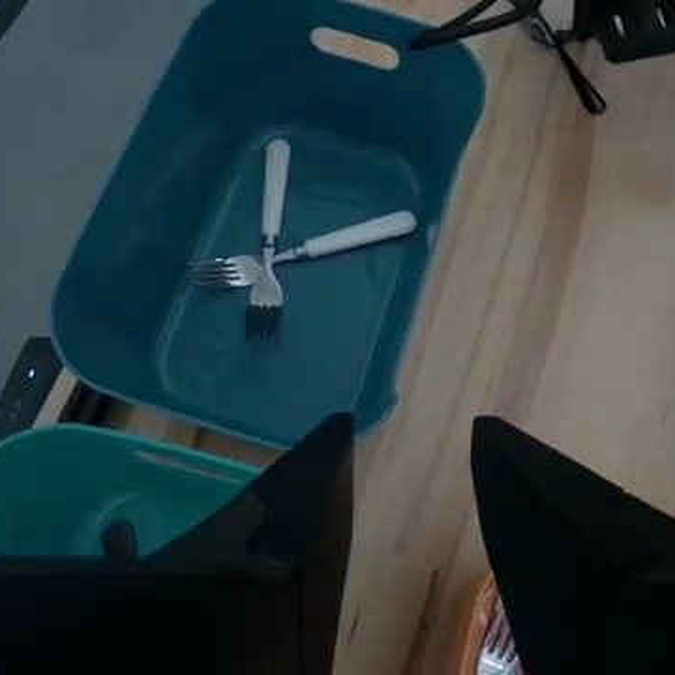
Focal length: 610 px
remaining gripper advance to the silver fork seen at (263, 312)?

About 313 millimetres, forward only.

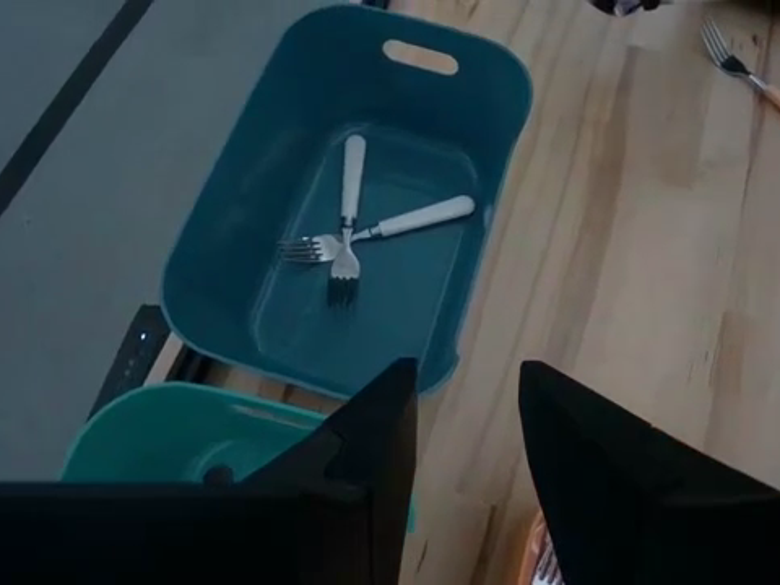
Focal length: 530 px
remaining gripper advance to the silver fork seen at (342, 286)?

About 310 millimetres, forward only.

